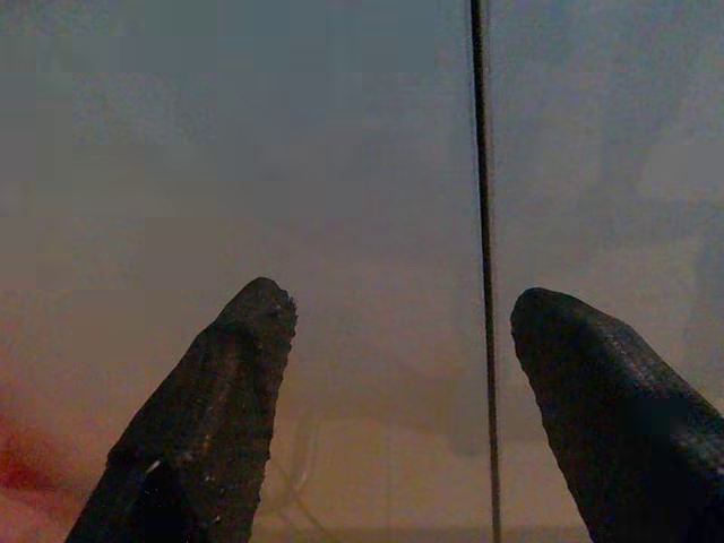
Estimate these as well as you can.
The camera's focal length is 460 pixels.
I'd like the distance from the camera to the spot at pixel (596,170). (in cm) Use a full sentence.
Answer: Looking through the camera, the spot at pixel (596,170) is about 13.8 centimeters away.
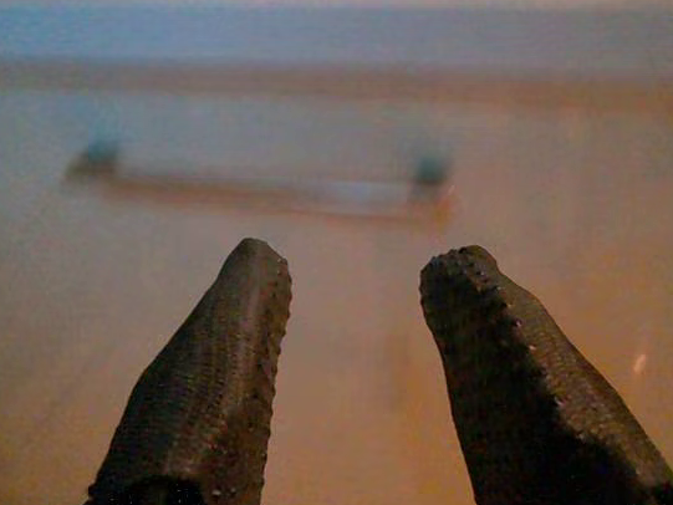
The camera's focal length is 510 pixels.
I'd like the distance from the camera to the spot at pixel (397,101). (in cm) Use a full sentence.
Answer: Looking through the camera, the spot at pixel (397,101) is about 23.1 centimeters away.
